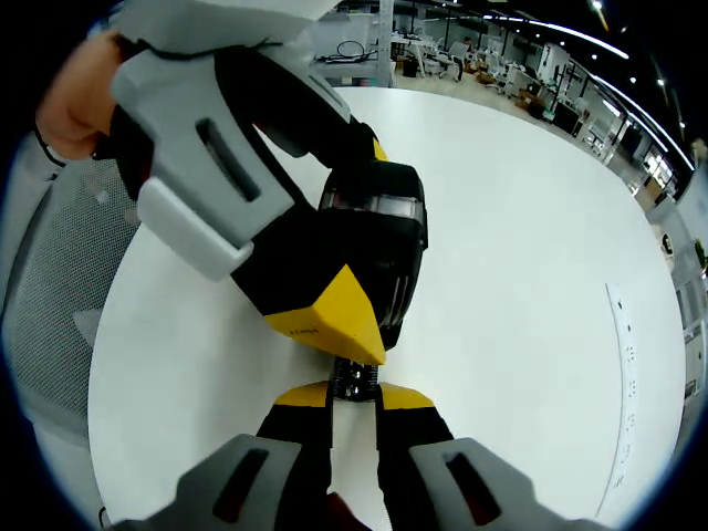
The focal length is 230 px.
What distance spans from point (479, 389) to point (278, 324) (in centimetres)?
12.7

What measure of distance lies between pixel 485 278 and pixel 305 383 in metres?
0.145

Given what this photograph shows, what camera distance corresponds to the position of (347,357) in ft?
0.278

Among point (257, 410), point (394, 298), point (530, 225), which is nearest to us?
point (394, 298)

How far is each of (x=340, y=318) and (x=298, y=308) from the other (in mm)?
13

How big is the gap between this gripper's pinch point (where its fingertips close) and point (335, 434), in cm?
3.8

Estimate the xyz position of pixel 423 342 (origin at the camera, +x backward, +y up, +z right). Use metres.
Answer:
(-0.137, -0.043, 0.040)

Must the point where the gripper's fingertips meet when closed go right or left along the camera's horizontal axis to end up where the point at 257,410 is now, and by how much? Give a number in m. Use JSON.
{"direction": "left", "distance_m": 0.065}

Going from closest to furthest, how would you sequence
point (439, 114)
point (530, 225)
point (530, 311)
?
point (530, 311) → point (530, 225) → point (439, 114)

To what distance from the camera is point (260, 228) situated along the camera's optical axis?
0.168 feet

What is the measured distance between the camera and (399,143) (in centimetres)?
24.8

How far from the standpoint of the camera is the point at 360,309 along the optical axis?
7.7cm

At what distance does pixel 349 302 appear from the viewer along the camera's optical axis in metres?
0.072

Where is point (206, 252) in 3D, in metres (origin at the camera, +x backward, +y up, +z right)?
(-0.044, 0.004, -0.034)

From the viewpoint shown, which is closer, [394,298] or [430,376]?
[394,298]

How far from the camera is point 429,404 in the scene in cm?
8.1

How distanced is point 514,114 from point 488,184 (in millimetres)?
3744

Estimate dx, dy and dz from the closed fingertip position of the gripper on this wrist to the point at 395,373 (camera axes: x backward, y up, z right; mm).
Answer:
(-2, 2, 18)

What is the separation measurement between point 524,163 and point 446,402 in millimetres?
333

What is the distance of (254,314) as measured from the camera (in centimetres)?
14.5

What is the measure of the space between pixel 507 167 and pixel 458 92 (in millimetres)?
3605

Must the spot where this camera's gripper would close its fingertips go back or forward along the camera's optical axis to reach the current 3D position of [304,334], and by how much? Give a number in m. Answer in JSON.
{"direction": "back", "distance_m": 0.054}

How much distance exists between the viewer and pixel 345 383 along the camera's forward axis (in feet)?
0.357

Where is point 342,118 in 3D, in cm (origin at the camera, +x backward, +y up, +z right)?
(-10.2, 8.0, -0.8)

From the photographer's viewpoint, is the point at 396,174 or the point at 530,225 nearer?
the point at 396,174

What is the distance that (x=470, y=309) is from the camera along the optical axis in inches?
5.79

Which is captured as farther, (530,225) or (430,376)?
(530,225)
